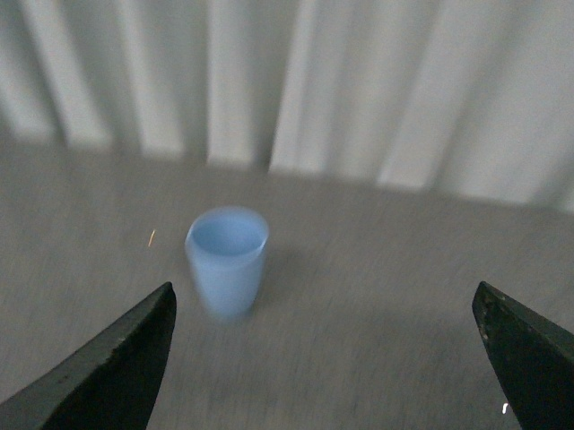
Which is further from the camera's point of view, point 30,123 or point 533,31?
point 30,123

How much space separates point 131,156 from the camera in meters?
0.686

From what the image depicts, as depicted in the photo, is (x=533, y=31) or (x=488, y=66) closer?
(x=533, y=31)

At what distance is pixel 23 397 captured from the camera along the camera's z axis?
61 mm

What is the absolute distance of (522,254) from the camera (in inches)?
20.18

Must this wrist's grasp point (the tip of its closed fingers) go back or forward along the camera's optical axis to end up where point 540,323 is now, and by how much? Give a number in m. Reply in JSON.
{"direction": "back", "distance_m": 0.022}

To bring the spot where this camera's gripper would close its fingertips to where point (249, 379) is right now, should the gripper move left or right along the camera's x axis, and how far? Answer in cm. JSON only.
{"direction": "left", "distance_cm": 4.4}

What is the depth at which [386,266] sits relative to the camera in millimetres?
476

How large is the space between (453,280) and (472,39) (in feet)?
1.072

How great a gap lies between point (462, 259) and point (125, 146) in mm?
648

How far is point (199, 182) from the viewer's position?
0.620 metres

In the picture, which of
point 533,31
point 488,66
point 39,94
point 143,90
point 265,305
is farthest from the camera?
point 39,94

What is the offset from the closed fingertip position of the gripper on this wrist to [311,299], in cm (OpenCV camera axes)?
(2.1, 7.2, 32.1)

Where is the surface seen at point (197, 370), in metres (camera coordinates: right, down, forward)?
(-0.086, 0.145, 0.343)

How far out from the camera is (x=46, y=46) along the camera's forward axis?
58.4cm

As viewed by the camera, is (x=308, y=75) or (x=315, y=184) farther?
(x=315, y=184)

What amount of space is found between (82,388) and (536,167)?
69.8 cm

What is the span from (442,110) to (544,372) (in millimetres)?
547

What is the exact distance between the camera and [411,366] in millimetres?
358

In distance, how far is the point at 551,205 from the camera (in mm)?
628

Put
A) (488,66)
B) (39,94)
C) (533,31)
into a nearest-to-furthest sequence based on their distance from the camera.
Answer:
(533,31) < (488,66) < (39,94)

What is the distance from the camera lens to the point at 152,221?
52.3 cm

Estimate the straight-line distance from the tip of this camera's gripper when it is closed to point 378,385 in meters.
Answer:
0.287

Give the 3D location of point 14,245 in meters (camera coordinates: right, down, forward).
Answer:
(-0.358, 0.033, 0.467)

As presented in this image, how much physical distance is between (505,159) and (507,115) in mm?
77

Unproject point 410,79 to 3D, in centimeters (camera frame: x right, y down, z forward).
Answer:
(18.7, -21.4, 53.9)

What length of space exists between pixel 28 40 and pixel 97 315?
51.6 centimetres
